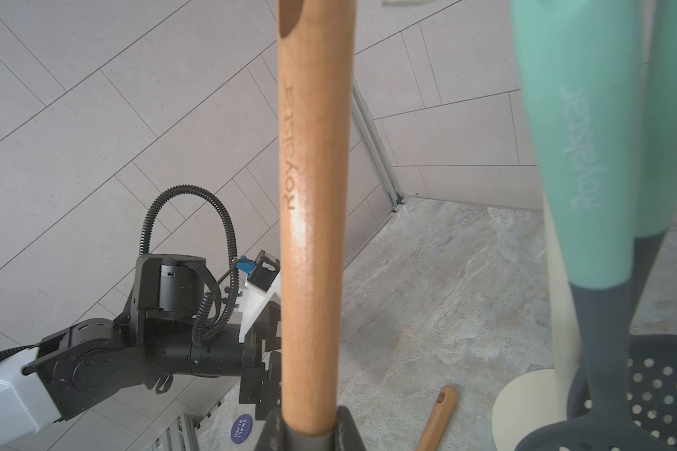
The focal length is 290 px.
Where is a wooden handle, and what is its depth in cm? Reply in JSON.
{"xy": [317, 8], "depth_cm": 5.0}
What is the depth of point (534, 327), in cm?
38.9
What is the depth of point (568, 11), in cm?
6.1
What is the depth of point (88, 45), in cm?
46.7
